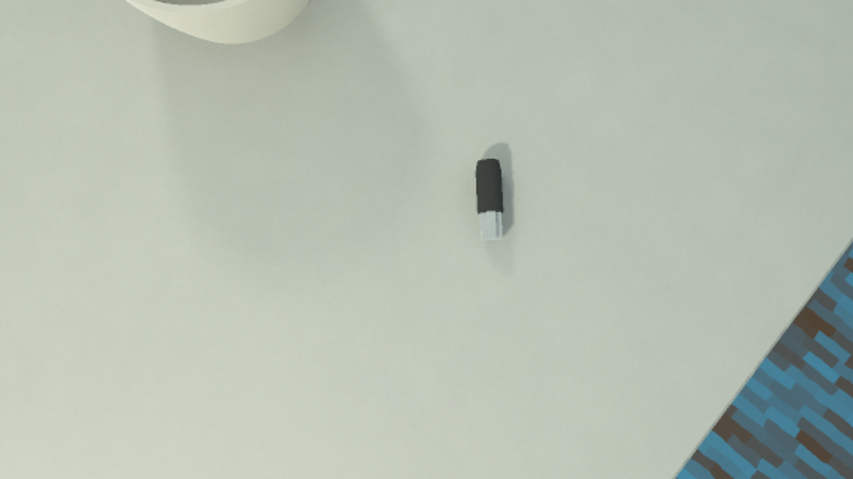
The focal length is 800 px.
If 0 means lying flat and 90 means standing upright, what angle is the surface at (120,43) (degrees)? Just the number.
0
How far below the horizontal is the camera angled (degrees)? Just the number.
80
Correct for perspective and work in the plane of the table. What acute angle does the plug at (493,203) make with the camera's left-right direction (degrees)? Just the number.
88
